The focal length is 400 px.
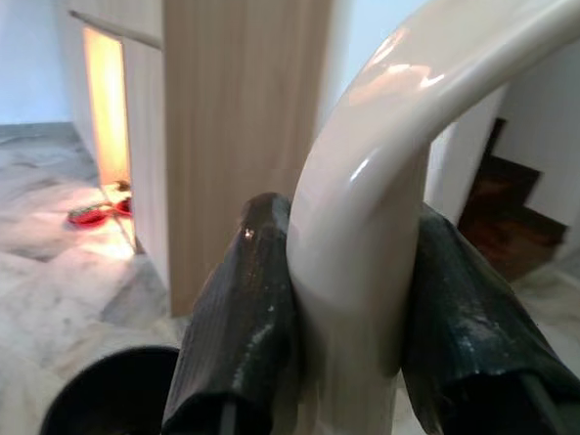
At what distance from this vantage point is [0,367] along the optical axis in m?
0.99

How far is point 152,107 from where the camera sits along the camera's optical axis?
1.01 metres

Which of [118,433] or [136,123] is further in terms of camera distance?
[136,123]

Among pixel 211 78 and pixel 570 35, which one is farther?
pixel 211 78

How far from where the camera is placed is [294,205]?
6.3cm

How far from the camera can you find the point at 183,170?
40.21 inches

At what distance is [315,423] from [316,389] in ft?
0.03

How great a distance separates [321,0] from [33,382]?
3.990ft

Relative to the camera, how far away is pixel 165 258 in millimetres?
1137

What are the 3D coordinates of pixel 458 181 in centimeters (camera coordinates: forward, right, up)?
(93.0, 40.0, 8.6)

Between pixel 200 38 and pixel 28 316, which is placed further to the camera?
pixel 28 316

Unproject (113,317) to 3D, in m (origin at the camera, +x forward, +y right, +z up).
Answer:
(1.180, -0.531, -0.301)

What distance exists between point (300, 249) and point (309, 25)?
1.10 meters

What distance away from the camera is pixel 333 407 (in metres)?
0.07

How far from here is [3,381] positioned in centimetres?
96.1

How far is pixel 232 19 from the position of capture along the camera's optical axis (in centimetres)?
93.0

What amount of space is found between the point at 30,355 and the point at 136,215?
0.52 meters
